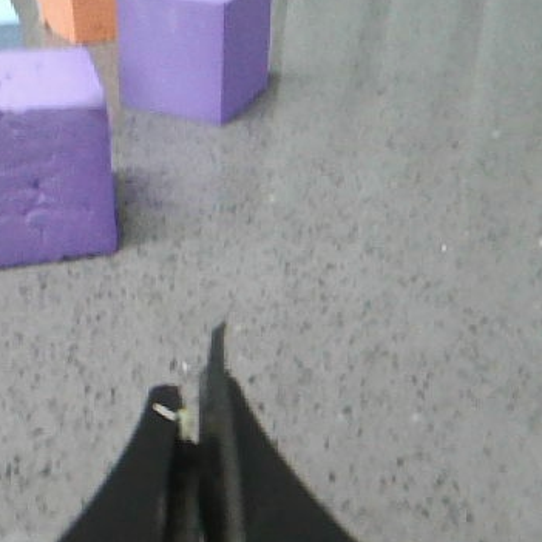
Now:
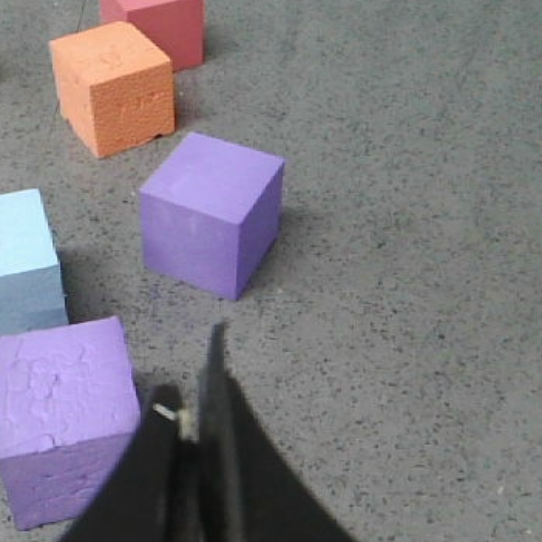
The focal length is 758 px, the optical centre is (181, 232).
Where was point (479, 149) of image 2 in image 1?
[478, 38]
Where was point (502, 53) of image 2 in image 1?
out of view
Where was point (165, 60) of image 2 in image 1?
out of view
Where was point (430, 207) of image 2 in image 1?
[431, 70]
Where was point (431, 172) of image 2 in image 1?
[430, 50]
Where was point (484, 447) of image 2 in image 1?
[515, 214]
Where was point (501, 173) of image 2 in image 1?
[504, 51]
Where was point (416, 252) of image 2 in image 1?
[419, 95]
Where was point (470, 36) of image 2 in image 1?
out of view
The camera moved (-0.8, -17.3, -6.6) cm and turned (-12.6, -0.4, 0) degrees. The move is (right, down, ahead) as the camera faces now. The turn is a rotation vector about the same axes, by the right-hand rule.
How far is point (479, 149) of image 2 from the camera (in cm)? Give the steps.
Same point in image 1: (478, 38)
Lens distortion: small
Without the rotation = (478, 38) rotated by (12.6, 0.4, 0) degrees = (510, -154)
Disparity in y = -154 − 149 = -303 px
Pixels from centre = -154 − 232 = -386 px
Depth = (focal length × move down − pixels from centre × move ahead) / disparity = (758 × (-17.3) − (-386) × (-6.6)) / (-303) = (-13113.4 − 2547.6) / (-303) = -15661 / (-303) = 51.7 cm
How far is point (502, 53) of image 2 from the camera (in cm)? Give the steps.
Same point in image 1: out of view, so can't triangulate
Depth ≈ 60.7 cm
